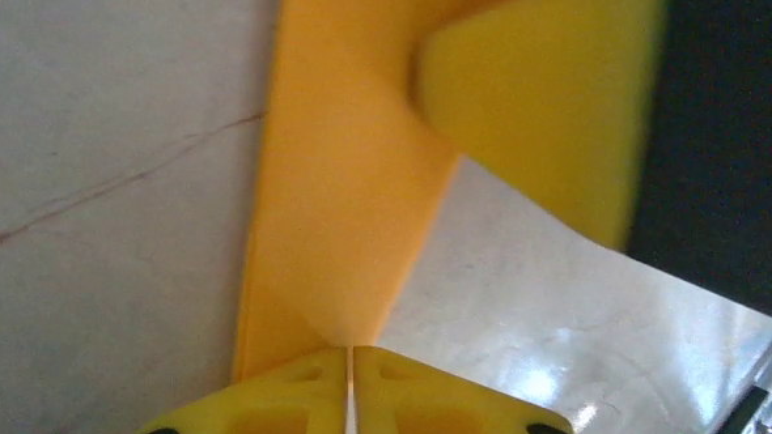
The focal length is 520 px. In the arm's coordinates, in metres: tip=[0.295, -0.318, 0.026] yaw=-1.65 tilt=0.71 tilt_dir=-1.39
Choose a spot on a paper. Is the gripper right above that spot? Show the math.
Paper: pixel (353, 126)
Going straight down, the gripper lands at: (331, 359)
Gap right in the image ≈ 0.004 m
Gap up in the image ≈ 0.044 m
Image right, in the arm's axes = (cos(yaw), sin(yaw)) = (cos(-1.65), sin(-1.65)) = (-0.079, -0.997)
Image up, in the arm's axes = (-sin(yaw), cos(yaw)) = (0.997, -0.079)
Move = gap right × image right + gap up × image up = 0.004 × (-0.079, -0.997) + 0.044 × (0.997, -0.079) = (0.044, -0.007) m
Goal = tip + move = (0.295, -0.318) + (0.044, -0.007) = (0.339, -0.325) m
Distance to move = √(0.044² + (-0.007)²) = 0.045 m
Lined up (within 0.02 m)? 0.045 ≥ 0.02, so no
